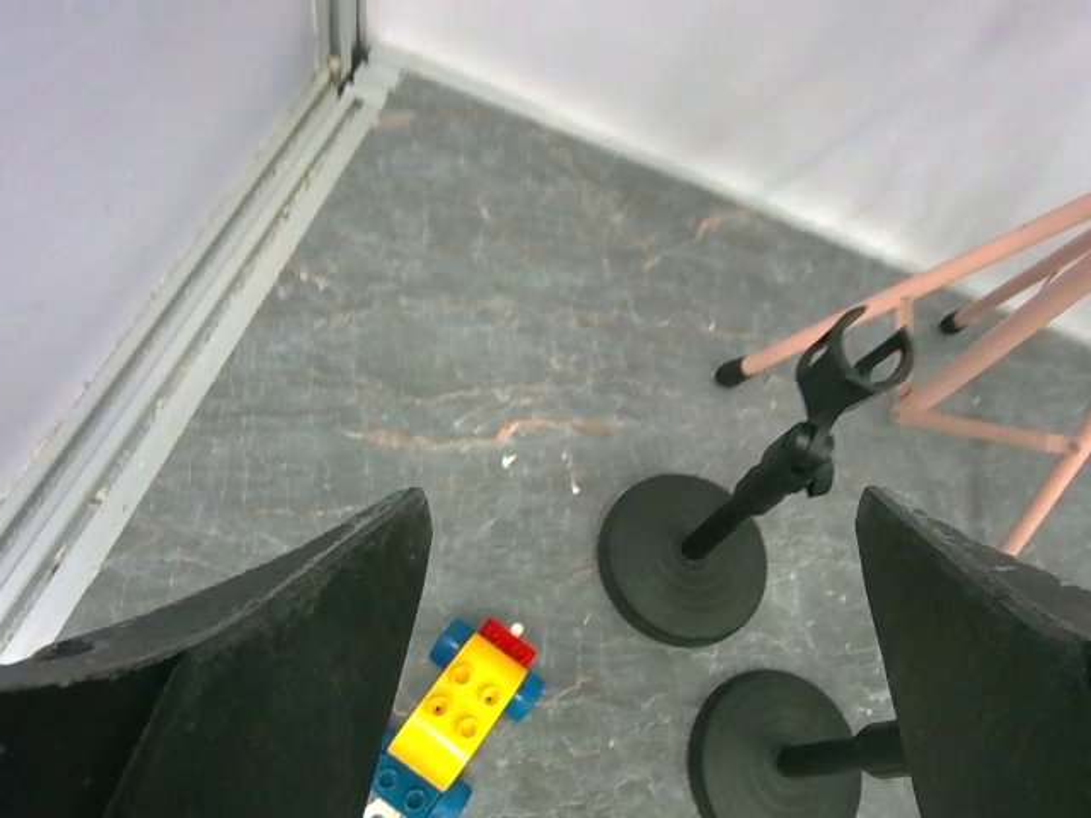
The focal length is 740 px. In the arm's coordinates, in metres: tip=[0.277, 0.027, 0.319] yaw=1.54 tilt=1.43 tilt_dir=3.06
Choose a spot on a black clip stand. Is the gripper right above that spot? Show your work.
Black clip stand: at (684, 549)
Where the gripper would land: (490, 693)
Error right in the image ≈ 0.119 m
Error up in the image ≈ 0.102 m
Image right, in the arm's axes = (cos(yaw), sin(yaw)) = (cos(1.54), sin(1.54)) = (0.031, 1.000)
Image up, in the arm's axes = (-sin(yaw), cos(yaw)) = (-1.000, 0.031)
Move = error right × image right + error up × image up = 0.119 × (0.031, 1.000) + 0.102 × (-1.000, 0.031) = (-0.098, 0.122) m
New position = tip + move = (0.277, 0.027) + (-0.098, 0.122) = (0.179, 0.149) m
Length of the move = √((-0.098)² + 0.122²) = 0.156 m
Lined up (within 0.02 m)? 0.156 ≥ 0.02, so no
